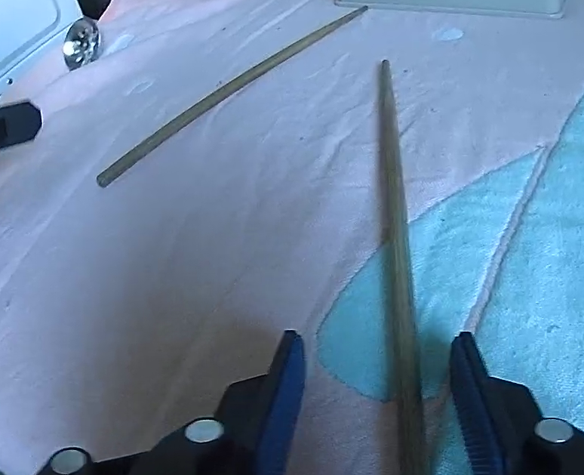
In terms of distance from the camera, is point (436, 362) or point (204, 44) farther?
point (204, 44)

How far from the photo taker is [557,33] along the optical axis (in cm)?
24.3

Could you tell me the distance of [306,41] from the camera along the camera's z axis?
31.2 cm

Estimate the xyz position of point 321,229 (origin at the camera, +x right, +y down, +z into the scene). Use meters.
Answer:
(0.011, -0.003, 0.174)

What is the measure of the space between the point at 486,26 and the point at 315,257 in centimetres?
21.8

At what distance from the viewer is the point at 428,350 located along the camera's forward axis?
12.6cm

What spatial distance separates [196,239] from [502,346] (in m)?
0.125

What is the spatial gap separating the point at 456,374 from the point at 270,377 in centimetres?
4.4

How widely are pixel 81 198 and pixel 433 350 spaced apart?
0.685 ft

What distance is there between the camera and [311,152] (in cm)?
21.1

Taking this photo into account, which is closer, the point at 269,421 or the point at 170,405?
the point at 269,421

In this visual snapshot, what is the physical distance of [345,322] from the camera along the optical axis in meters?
0.142

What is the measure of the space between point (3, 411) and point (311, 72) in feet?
0.810

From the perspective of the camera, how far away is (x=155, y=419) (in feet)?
0.446

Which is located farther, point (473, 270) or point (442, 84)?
point (442, 84)

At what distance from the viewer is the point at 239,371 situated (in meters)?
0.141

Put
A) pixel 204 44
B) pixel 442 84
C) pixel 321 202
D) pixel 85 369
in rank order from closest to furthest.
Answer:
pixel 85 369, pixel 321 202, pixel 442 84, pixel 204 44

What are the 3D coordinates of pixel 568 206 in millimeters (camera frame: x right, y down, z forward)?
(99, -11, 146)

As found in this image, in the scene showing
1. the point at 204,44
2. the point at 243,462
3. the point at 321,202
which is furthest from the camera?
the point at 204,44

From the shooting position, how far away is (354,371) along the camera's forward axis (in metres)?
0.129

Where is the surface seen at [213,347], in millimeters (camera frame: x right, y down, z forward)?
(-27, 36, 150)

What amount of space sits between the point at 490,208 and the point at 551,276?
0.124ft

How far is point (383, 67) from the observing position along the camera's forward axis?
25.2cm
